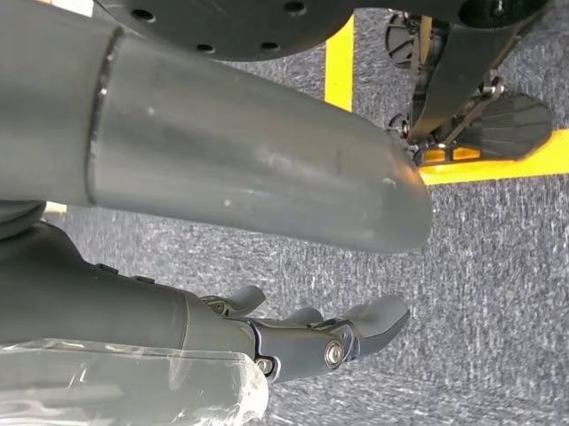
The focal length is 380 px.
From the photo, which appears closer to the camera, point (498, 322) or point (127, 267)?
point (498, 322)

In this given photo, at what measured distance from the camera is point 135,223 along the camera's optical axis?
1182 mm

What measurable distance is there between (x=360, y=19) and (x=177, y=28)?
2.240ft

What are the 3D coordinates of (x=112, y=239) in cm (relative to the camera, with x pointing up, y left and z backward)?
(-8.5, 55.3, -125.7)

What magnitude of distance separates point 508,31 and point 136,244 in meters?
1.109

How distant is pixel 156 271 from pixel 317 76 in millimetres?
688

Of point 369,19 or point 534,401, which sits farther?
point 369,19

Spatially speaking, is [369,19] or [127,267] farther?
[127,267]

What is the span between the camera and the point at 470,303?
578mm

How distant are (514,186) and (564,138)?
9.2cm

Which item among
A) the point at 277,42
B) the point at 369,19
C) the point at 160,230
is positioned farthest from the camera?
the point at 160,230

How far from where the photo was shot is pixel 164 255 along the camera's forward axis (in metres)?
1.078

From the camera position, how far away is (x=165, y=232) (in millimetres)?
1080

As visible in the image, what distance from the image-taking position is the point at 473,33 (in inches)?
10.43

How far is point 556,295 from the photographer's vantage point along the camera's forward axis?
1.667 ft

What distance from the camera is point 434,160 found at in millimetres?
621

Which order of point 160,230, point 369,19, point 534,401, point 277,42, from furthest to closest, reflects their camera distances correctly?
point 160,230 → point 369,19 → point 534,401 → point 277,42

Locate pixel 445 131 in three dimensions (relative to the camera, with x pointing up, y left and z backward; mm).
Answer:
(116, -231, -537)

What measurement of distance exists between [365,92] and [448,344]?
0.478 meters

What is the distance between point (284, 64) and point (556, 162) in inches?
22.94

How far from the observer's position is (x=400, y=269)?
0.654 metres

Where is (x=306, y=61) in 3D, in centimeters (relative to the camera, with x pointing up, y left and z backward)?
(32.9, -4.8, -83.1)

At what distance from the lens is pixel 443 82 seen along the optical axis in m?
0.357
